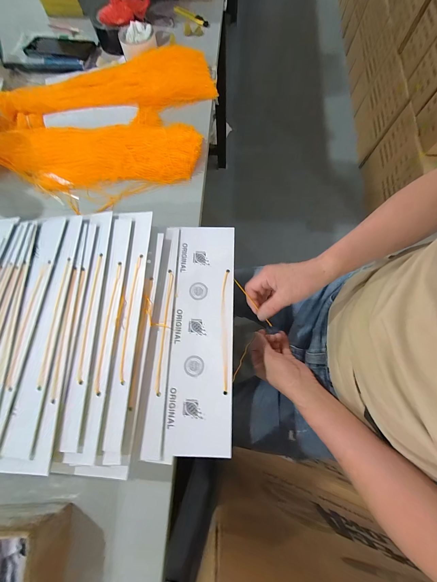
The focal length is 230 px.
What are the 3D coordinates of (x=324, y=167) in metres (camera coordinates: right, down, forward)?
(0.627, -0.736, 1.367)

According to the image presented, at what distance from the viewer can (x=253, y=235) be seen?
1.349 metres

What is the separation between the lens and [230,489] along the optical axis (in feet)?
1.483

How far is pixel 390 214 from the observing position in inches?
12.77

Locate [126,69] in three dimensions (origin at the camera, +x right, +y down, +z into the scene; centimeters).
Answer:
(-20.6, -49.6, 51.5)

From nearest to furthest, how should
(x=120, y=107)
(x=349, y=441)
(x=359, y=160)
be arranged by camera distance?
(x=349, y=441) → (x=120, y=107) → (x=359, y=160)

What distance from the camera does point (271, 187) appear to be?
1436 mm

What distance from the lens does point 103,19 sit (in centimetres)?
53.8

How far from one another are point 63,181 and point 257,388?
59.9 cm

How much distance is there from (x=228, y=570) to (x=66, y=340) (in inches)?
13.49

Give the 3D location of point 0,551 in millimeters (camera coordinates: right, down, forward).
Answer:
(-270, 323, 284)

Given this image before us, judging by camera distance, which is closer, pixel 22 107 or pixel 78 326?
pixel 78 326

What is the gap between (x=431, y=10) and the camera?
855mm

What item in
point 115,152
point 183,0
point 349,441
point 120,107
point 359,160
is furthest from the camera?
point 359,160

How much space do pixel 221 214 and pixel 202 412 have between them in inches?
47.09

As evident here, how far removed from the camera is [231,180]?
140.6 centimetres

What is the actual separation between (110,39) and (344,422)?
3.115 ft

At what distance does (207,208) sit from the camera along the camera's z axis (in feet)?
4.262

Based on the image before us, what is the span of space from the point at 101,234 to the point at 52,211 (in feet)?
0.672

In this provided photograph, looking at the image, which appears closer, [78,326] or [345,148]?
[78,326]

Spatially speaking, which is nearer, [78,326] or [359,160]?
[78,326]

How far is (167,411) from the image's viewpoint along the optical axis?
31.0 centimetres

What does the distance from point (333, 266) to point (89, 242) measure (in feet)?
1.192
